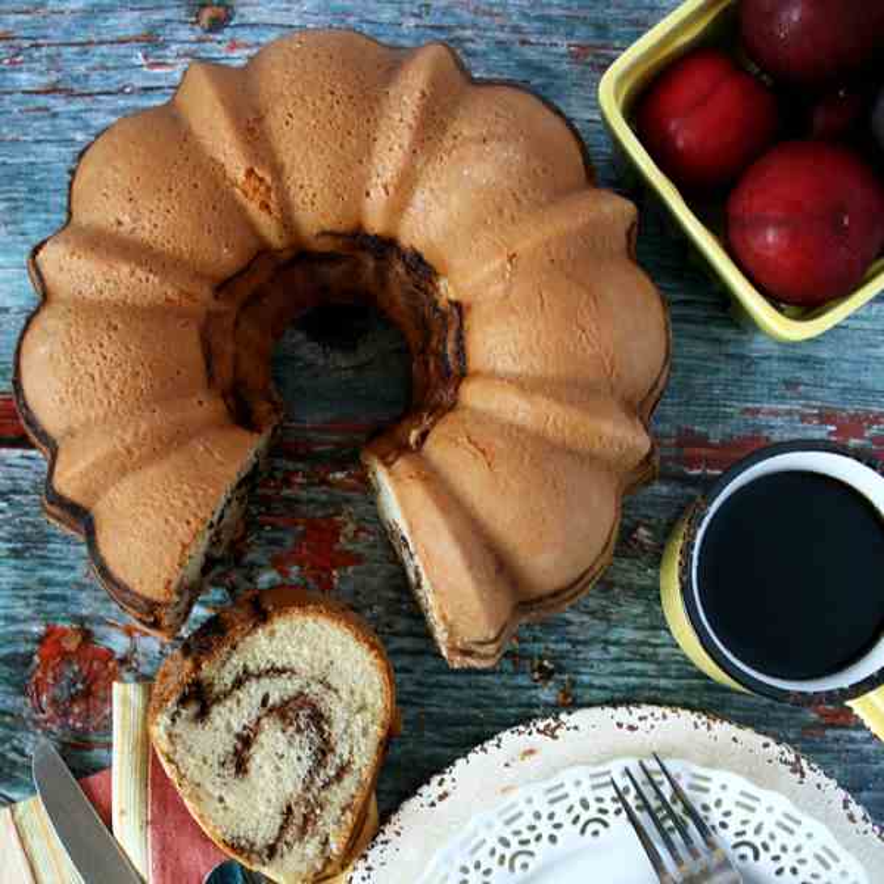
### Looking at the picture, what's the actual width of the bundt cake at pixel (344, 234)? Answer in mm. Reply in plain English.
It measures about 244 mm.

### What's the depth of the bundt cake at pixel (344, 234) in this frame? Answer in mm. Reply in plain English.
680 mm, roughly.

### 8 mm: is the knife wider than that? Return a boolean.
True

